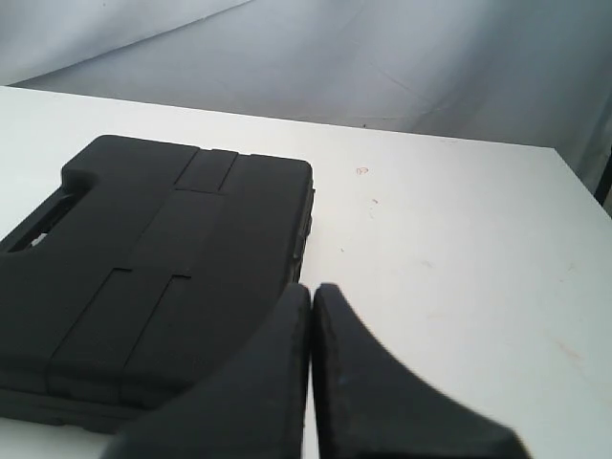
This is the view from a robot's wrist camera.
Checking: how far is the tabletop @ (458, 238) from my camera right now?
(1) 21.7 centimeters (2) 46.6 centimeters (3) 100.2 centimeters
2
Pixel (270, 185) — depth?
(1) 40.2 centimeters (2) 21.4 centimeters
1
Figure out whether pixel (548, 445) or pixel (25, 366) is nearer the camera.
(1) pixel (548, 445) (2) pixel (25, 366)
2
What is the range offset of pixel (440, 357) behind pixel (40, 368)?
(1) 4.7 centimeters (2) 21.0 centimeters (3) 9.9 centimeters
3
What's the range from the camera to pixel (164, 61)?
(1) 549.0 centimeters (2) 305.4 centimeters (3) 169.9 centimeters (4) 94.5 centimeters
4
